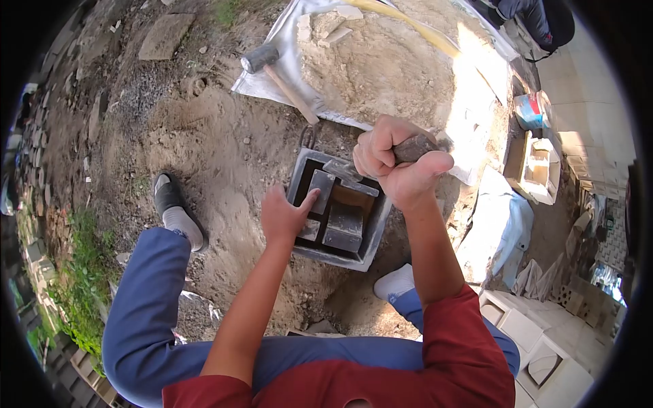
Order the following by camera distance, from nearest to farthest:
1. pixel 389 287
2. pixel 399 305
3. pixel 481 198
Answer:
pixel 399 305 < pixel 389 287 < pixel 481 198

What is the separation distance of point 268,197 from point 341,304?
1.450ft

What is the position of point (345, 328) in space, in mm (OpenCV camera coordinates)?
(86, 433, 683)

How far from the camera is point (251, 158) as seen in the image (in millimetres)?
555

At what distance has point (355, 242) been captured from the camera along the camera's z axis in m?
0.49

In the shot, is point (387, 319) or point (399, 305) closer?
point (399, 305)

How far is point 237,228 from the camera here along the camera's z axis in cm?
59.8

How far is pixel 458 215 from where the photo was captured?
0.65 meters

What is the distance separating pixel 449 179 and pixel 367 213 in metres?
0.35

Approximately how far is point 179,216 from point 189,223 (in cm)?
3.8

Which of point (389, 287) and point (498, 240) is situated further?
point (498, 240)

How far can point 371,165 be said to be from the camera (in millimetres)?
190

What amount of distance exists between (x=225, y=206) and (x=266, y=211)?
0.21 metres

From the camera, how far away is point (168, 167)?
0.52 m

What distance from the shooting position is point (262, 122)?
1.788ft

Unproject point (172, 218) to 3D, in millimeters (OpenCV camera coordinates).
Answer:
(-413, 20, 470)

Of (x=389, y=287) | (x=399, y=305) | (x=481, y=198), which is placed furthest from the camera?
(x=481, y=198)

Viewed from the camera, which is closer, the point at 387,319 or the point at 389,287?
the point at 389,287

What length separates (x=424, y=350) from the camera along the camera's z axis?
244mm

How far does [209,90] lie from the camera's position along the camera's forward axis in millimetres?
489

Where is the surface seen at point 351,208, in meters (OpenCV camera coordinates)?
(0.076, -0.007, 0.548)

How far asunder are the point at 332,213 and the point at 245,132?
34.4 centimetres

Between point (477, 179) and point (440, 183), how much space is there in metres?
0.20
